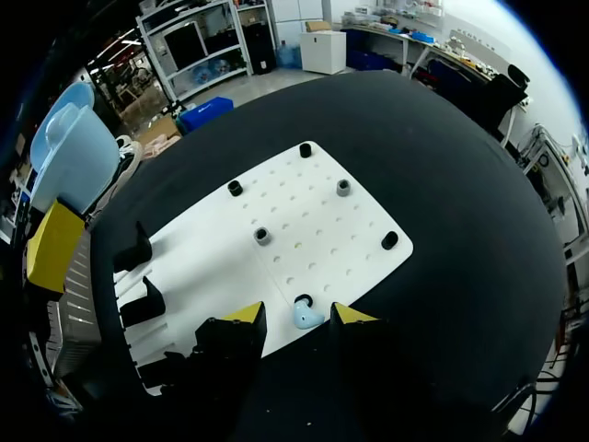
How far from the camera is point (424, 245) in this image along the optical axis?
14.8cm

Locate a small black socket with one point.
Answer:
(303, 300)

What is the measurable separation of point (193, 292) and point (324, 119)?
0.838ft

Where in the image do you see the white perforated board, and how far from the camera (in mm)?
[317,243], 151 mm

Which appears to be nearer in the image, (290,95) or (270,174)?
(270,174)

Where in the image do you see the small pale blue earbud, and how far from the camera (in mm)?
(310, 319), 98 mm

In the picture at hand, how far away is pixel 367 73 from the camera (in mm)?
317

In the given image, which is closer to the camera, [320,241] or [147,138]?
[320,241]

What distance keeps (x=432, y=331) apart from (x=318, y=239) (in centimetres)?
12.6

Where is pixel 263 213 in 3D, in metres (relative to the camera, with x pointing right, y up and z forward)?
(-0.031, 0.016, 0.167)

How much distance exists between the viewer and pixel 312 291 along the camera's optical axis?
13.6cm

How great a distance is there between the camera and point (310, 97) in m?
0.266

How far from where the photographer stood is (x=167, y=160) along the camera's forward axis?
0.241m

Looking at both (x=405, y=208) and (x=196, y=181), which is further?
(x=196, y=181)

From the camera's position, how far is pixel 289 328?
0.126 metres

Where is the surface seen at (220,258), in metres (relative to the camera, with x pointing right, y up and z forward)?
(-0.066, -0.023, 0.154)

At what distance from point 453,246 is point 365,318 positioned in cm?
13.0

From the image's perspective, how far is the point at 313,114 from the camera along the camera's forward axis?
23.9cm

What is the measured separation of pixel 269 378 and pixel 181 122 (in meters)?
1.379

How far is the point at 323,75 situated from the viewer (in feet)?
6.121
